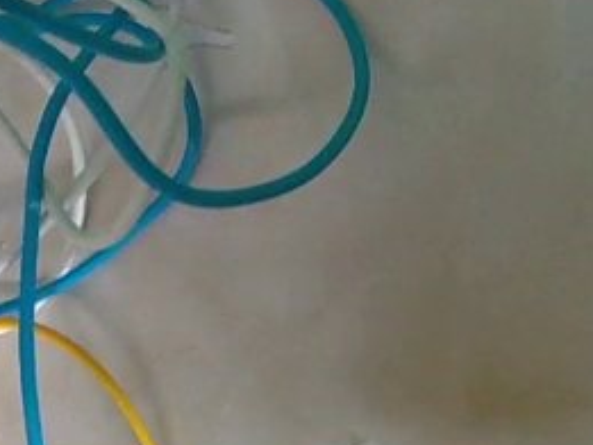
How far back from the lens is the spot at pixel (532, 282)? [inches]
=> 4.1 in.
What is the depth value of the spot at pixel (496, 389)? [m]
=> 0.106 m.
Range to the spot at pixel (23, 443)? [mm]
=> 140 mm.
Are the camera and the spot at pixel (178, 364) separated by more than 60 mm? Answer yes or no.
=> Yes.
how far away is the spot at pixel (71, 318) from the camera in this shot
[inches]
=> 5.2 in.
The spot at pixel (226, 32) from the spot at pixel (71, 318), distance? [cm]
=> 4.9 cm.
